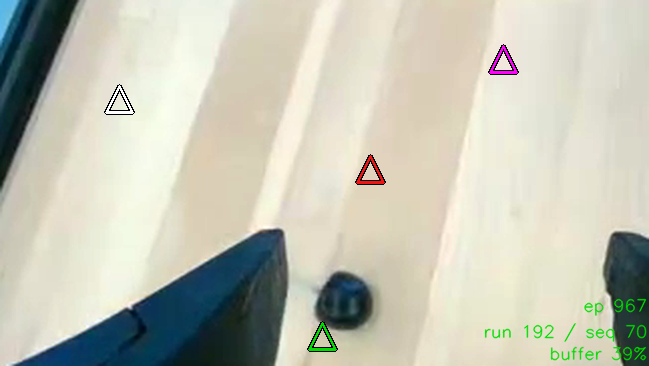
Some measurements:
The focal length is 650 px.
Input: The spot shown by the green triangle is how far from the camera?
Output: roughly 30.5 cm
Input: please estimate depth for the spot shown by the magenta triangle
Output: roughly 32.1 cm
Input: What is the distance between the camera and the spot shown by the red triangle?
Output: roughly 32.2 cm
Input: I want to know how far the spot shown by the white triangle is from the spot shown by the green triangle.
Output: roughly 17.4 cm
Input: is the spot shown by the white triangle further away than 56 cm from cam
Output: no
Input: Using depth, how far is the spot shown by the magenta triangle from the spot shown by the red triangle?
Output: roughly 8.8 cm
